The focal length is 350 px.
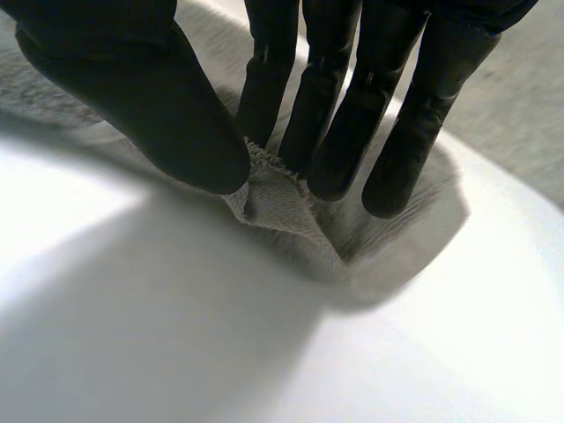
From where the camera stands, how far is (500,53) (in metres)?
0.543

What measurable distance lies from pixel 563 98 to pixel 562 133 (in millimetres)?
56

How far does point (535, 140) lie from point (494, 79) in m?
0.124

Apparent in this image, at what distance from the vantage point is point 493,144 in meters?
0.599

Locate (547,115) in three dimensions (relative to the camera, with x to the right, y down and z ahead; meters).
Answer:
(0.432, -0.149, 0.552)

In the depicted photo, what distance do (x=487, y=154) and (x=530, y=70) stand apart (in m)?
0.142

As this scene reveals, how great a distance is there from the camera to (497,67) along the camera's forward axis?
0.552 meters

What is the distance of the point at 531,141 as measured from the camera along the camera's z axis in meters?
0.576

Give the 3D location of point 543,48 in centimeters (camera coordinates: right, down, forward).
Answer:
(40.0, -24.3, 52.1)

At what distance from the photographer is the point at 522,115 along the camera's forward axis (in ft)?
1.856

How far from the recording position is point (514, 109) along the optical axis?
56.7cm

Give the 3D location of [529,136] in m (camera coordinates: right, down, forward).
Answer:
(0.418, -0.121, 0.574)

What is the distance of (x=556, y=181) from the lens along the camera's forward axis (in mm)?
586

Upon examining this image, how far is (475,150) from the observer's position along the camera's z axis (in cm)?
61.4

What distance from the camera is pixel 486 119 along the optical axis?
23.16 inches
